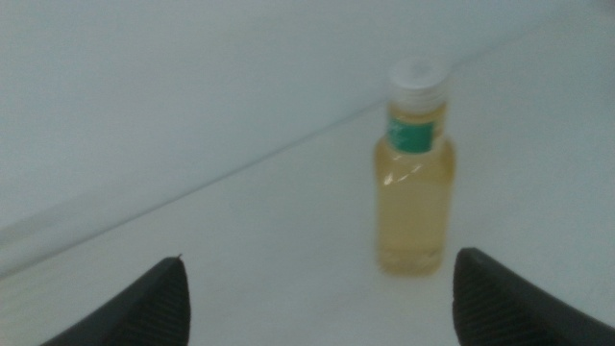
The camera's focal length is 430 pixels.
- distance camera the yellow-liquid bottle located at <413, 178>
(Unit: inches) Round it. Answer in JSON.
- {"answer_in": 13}
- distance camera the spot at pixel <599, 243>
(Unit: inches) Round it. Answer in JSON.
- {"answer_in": 16}
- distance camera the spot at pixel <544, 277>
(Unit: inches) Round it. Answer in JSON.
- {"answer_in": 15}
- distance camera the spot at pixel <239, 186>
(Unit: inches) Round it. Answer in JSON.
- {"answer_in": 21}
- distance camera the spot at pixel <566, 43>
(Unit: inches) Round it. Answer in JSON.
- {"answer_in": 25}
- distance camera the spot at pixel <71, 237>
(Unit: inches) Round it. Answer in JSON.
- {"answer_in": 20}
